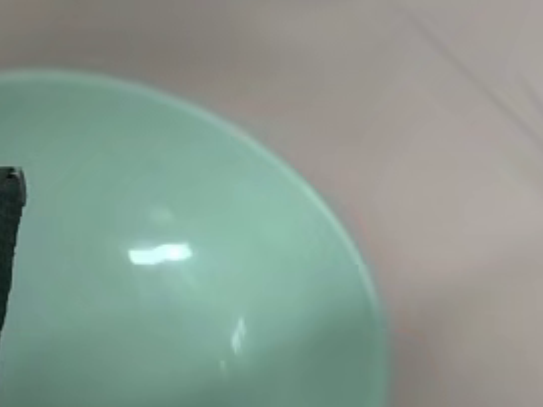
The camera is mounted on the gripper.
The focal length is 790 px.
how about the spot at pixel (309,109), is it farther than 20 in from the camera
no
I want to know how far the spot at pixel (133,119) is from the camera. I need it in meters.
0.231 m
